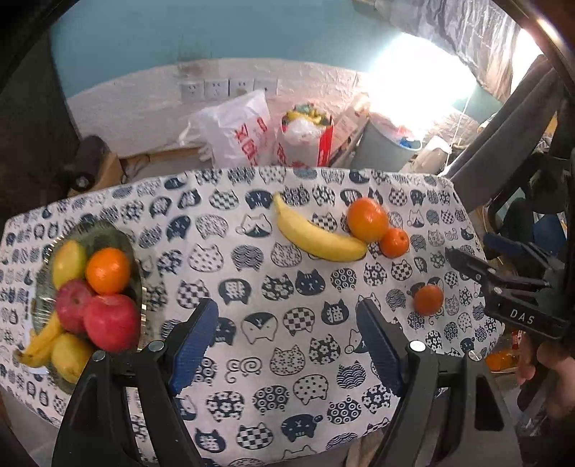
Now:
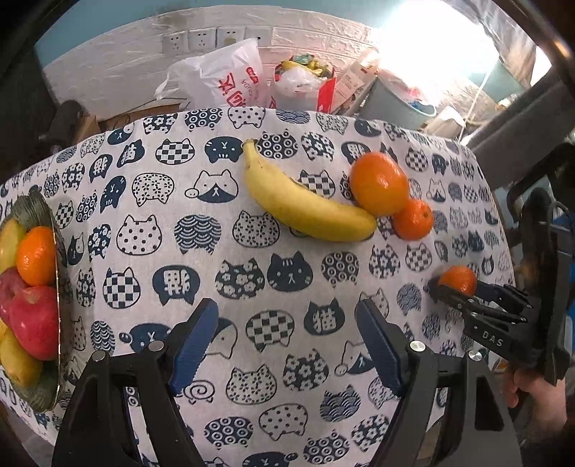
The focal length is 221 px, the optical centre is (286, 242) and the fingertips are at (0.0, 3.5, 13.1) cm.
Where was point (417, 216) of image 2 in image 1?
[396, 240]
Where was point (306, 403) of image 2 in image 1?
[326, 374]
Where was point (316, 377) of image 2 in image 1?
[332, 354]
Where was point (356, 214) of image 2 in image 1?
[352, 242]
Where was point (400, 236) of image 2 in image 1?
[386, 256]
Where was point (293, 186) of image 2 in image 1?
[309, 226]
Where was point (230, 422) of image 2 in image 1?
[272, 390]
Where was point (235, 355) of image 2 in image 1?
[276, 338]
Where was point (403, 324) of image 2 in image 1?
[392, 318]
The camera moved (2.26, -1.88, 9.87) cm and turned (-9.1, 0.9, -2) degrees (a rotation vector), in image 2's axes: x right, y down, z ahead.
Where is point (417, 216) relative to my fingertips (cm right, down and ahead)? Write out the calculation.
Same point in image 1: (396, 240)
Lens distortion: too large to triangulate
Estimated depth ≈ 20.3 cm
Right of the camera ≈ 14.0 cm
Down from the camera ≈ -2.8 cm
From the fingertips = (right, down, depth) - fingertips = (14.0, -2.8, 20.3) - (0.0, 3.5, 13.1) = (14.0, -6.3, 7.2) cm
Between the fingers? no
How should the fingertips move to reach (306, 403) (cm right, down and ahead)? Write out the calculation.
Same point in image 1: (326, 374)
Lens distortion: too large to triangulate
Estimated depth ≈ 15.6 cm
Right of the camera ≈ 1.8 cm
Down from the camera ≈ 14.2 cm
From the fingertips = (right, down, depth) - fingertips = (1.8, 14.2, 15.6) - (0.0, 3.5, 13.1) = (1.8, 10.7, 2.5) cm
Between the fingers? no
